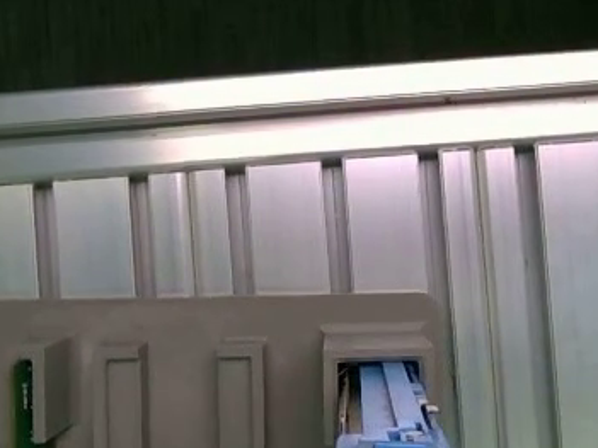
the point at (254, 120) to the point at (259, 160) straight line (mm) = 17
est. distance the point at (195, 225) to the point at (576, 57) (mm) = 171
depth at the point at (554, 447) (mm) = 270
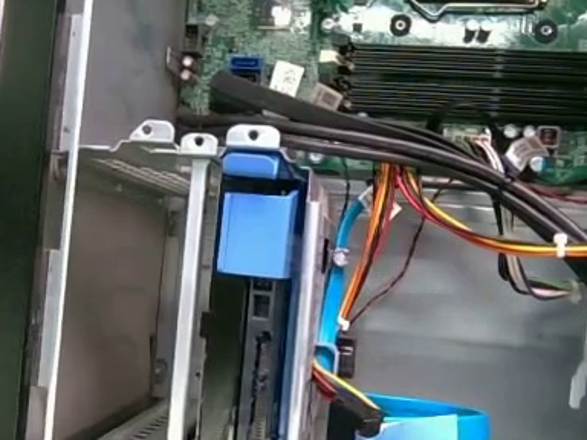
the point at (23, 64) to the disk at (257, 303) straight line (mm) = 105
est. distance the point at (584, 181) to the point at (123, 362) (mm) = 251
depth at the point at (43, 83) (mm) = 189
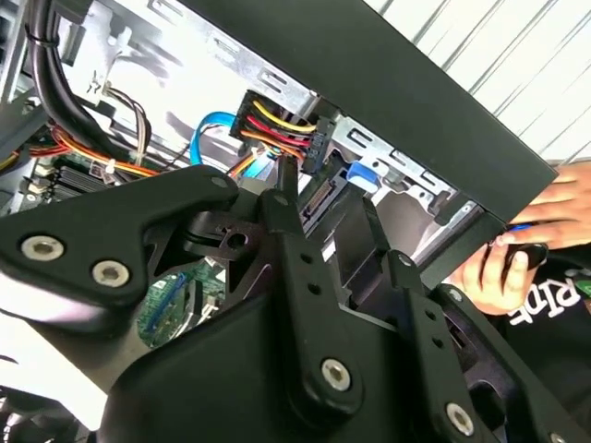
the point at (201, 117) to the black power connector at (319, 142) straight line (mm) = 200
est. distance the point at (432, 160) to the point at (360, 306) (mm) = 88
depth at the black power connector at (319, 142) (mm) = 146
